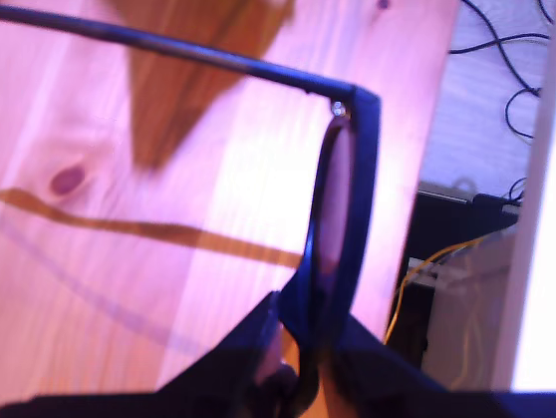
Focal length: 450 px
Which lies at the greater depth: pixel <155, 375> or pixel <465, 176>?
Pixel <465, 176>
Who's closer to the camera, pixel <376, 84> or pixel <453, 111>?
Pixel <376, 84>
Estimate the camera's range to pixel <242, 277>. I need it in cm. No need to be exact.
About 19 cm
distance pixel <465, 176> and pixel <242, 277>
I need it in cm. No need to be exact.
About 92 cm
Give the depth of pixel <22, 393> relative to the camera. I need it in cm. No need to be exact.
About 19 cm
From the camera, how far is pixel <541, 158>, in cm? No need to be exact.
About 20 cm
